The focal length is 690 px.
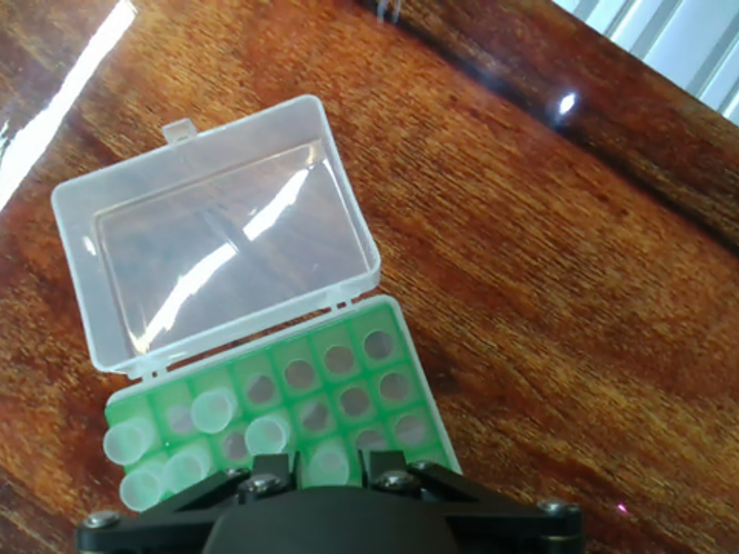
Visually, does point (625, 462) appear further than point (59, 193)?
Yes

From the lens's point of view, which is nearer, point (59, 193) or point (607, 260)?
point (59, 193)

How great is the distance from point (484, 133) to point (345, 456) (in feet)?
0.725

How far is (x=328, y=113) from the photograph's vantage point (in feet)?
1.345

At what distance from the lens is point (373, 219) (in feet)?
1.344

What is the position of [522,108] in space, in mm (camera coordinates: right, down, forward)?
(89, -99, 411)

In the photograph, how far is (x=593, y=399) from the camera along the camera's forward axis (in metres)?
0.411

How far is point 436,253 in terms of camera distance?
0.410 metres

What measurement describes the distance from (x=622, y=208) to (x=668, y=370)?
0.319 ft

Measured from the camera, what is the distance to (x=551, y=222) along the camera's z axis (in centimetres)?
41.1

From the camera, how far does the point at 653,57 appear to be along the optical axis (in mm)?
414

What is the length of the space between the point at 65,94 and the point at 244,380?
239 millimetres

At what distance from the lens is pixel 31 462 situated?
15.95 inches

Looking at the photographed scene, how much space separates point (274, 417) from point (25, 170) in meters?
0.246

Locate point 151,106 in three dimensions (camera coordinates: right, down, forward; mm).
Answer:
(-129, -101, 406)

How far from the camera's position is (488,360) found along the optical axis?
16.15 inches

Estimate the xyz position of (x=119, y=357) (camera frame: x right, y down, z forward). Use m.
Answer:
(-0.109, 0.035, 0.301)

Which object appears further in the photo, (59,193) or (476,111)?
(476,111)

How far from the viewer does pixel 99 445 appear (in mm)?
405

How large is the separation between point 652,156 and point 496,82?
100 mm

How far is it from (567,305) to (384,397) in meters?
0.178
